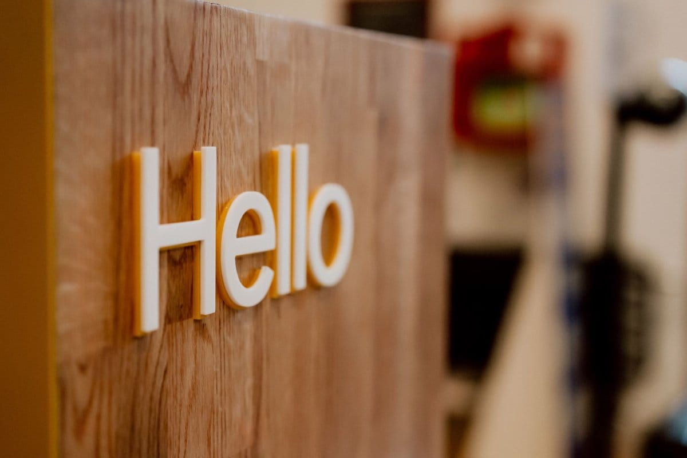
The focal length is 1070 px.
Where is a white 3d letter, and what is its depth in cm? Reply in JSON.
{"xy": [174, 234], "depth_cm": 72.5}
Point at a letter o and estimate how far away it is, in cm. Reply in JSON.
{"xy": [342, 235], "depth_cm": 90.3}
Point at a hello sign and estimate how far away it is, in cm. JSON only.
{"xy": [224, 236], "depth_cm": 76.2}
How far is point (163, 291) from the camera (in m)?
0.732
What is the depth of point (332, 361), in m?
0.913
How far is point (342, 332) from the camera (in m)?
0.923
